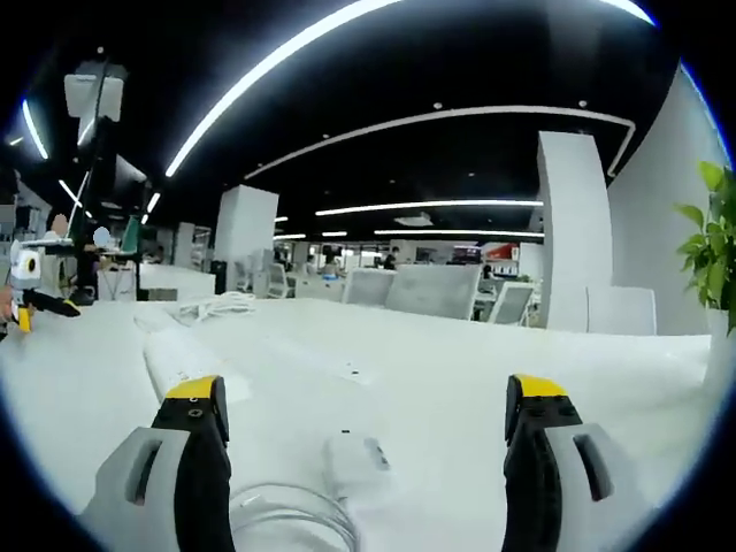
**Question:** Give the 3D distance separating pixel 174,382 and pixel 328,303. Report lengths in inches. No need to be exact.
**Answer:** 34

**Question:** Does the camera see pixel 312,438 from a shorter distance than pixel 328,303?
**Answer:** yes

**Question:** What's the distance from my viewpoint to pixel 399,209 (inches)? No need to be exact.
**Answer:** 183

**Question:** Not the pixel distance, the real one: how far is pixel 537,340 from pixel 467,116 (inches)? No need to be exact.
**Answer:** 104

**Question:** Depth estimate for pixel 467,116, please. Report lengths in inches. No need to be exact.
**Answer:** 84

